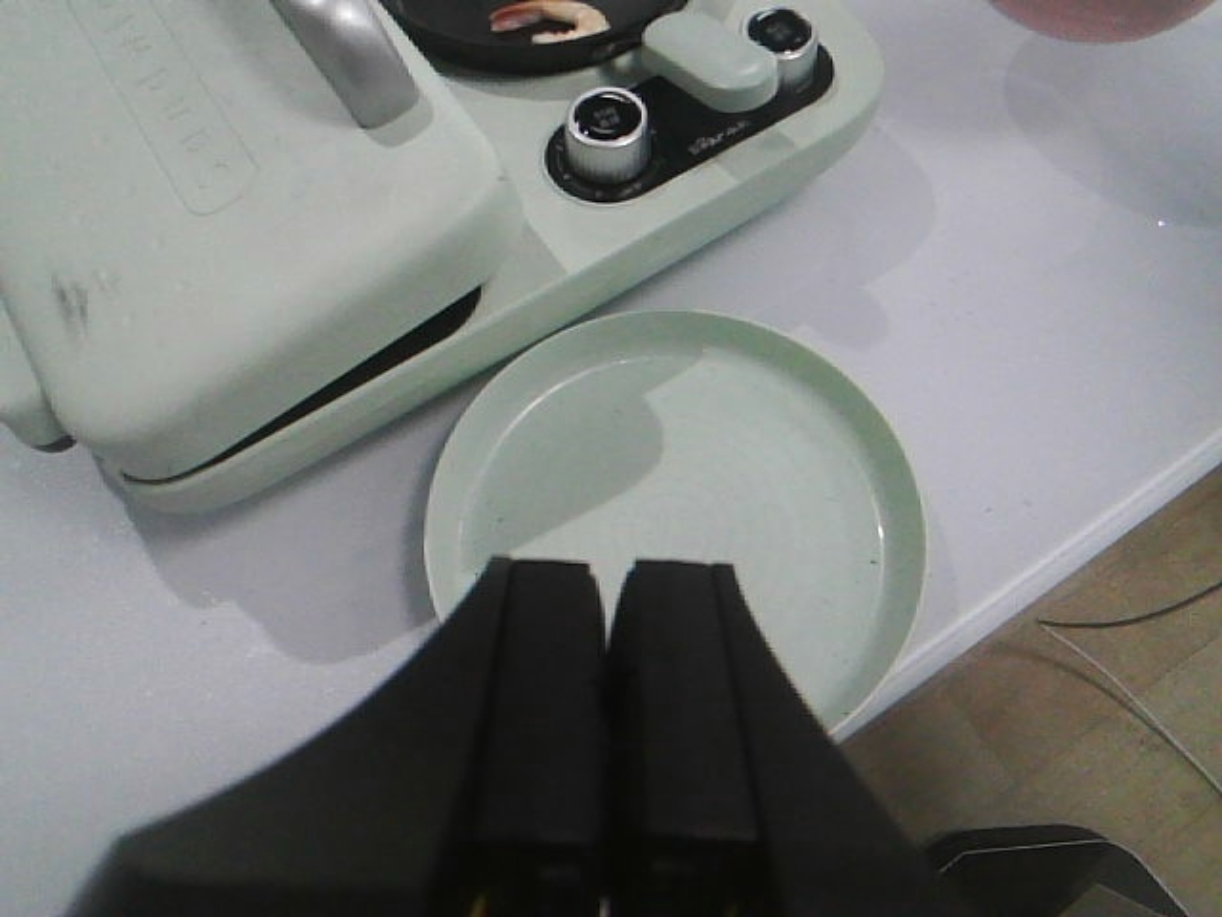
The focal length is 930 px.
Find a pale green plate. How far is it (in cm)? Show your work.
Location: (652, 434)
Opposite edges: (457, 427), (922, 564)
Apparent size = √((922 − 457)² + (564 − 427)²) = 485 px
Actual size ≈ 18.1 cm
Depth = focal length × actual size / apparent size = 930 × 18.1 / 485 = 34.7 cm
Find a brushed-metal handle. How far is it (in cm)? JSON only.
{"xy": [340, 33], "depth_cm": 28.6}
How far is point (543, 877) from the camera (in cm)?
7.1
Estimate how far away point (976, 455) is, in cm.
37.7
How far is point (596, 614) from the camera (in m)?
0.102
